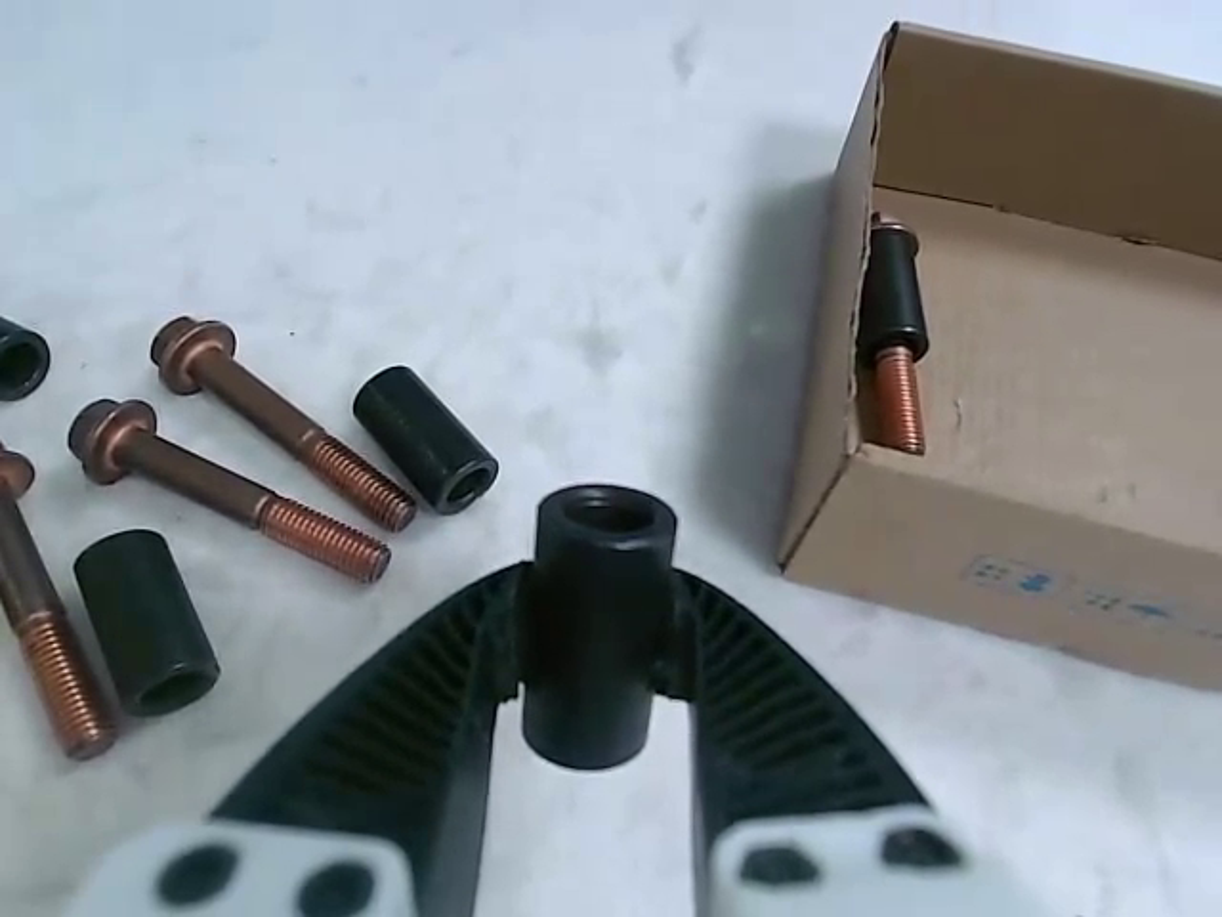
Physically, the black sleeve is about 40 mm in length.
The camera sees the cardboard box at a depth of 147 mm.
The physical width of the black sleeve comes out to 24 mm.
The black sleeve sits 113 mm from the camera.
